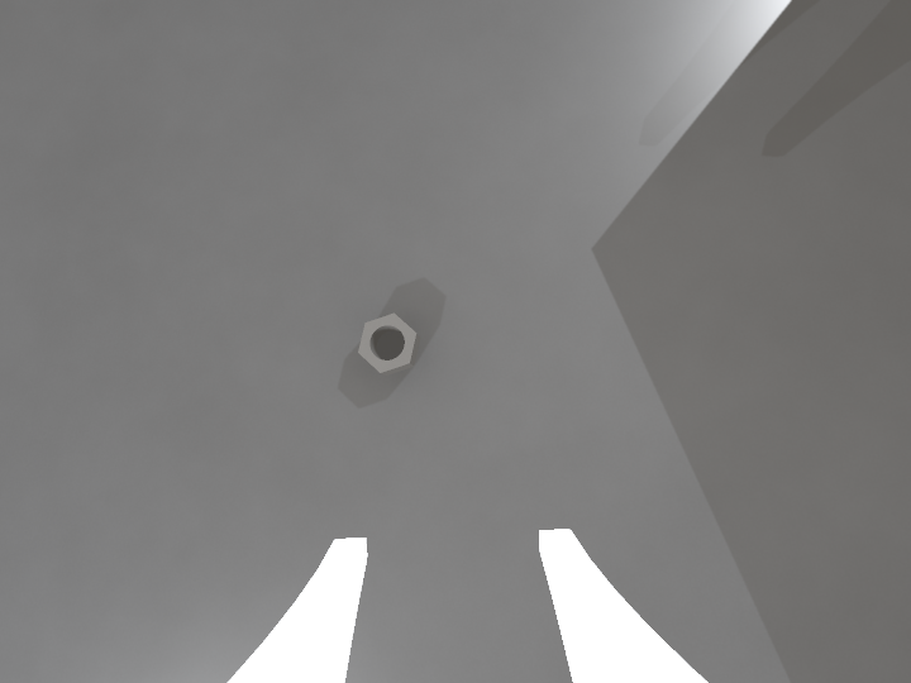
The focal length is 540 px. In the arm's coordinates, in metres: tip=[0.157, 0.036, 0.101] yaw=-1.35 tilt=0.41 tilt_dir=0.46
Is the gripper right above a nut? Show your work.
Nut: pixel (373, 337)
Where the gripper would land: (473, 495)
Gap right in the picture: about -0.033 m
Gap up in the picture: about 0.058 m
Picture right, in the arm's axes = (cos(yaw), sin(yaw)) = (cos(-1.35), sin(-1.35)) = (0.219, -0.976)
Picture up, in the arm's axes = (-sin(yaw), cos(yaw)) = (0.976, 0.219)
Move = gap right * picture right + gap up * picture up = -0.033 * (0.219, -0.976) + 0.058 * (0.976, 0.219) = (0.049, 0.045) m
New position = tip + move = (0.157, 0.036) + (0.049, 0.045) = (0.206, 0.081) m
Length of the move = sqrt(0.049^2 + 0.045^2) = 0.067 m
Lined up (within 0.02 m)? 0.067 >= 0.02, so no
